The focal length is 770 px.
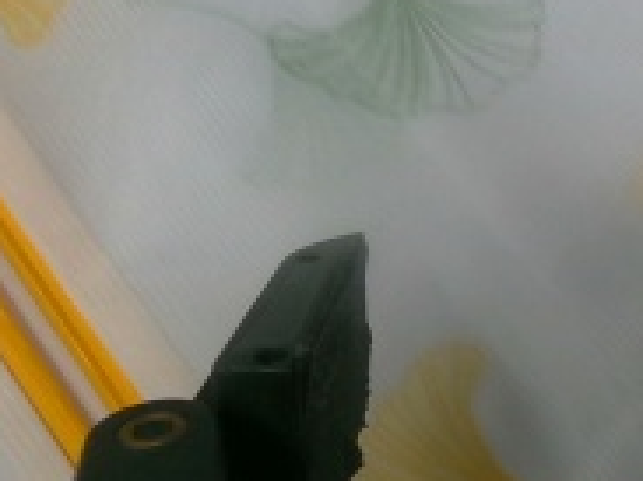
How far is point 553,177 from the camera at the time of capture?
0.480ft

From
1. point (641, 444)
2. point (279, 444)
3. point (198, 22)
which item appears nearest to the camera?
point (279, 444)

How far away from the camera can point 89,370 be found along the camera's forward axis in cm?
14.2

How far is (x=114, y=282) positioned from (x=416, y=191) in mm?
58

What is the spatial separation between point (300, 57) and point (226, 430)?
10.1cm

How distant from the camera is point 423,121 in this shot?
0.501 ft

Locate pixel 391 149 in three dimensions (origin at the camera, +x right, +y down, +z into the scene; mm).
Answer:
(14, -18, 151)

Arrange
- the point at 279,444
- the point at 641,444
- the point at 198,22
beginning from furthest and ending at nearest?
the point at 198,22 → the point at 641,444 → the point at 279,444

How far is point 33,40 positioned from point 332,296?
0.11m

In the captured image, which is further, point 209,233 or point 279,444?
point 209,233

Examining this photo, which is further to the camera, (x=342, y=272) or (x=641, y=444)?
(x=641, y=444)

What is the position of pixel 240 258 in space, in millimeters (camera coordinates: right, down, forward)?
(-14, 3, 146)

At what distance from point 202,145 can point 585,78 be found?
7.8 centimetres

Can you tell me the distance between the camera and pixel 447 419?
0.13 m

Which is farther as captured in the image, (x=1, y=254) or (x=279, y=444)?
(x=1, y=254)

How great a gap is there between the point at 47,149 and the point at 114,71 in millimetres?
20

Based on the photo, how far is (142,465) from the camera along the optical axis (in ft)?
0.23

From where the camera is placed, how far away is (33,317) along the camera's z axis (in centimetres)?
14.6

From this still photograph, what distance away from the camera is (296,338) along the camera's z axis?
0.257 feet

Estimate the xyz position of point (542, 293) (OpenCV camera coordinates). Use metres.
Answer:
(0.042, 0.010, 0.139)

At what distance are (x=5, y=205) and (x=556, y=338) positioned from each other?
0.344ft

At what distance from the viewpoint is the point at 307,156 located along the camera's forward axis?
152mm

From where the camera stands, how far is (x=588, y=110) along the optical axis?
0.15 metres
